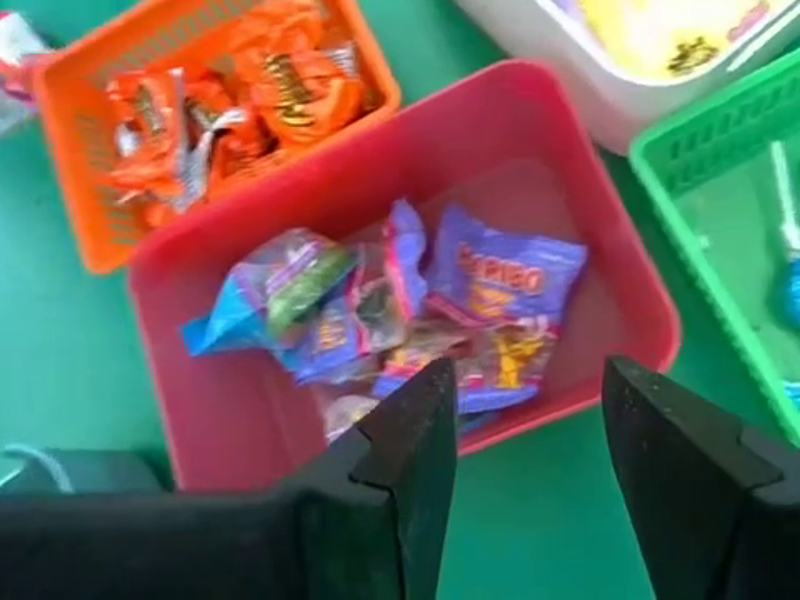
Q1. Which direction, right or left, would a camera pan that heads toward the orange basket at pixel (170,32)?
A1. Left

Q2. Would the orange basket at pixel (170,32) get closer to the centre if the camera's view shifted right?
A2. No

